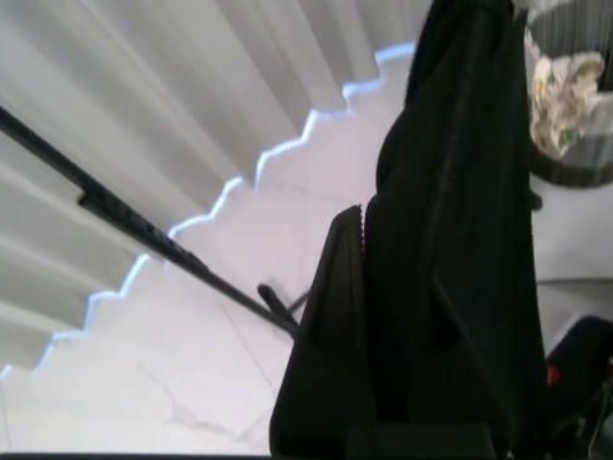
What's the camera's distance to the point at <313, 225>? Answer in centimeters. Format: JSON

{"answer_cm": 130.3}

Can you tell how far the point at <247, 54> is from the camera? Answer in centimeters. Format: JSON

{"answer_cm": 115.7}

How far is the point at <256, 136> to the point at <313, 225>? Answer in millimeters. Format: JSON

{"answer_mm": 356}

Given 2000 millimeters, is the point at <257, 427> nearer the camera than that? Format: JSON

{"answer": true}

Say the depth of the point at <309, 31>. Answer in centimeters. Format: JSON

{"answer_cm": 120.0}

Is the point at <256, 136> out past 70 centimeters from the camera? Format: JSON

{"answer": true}

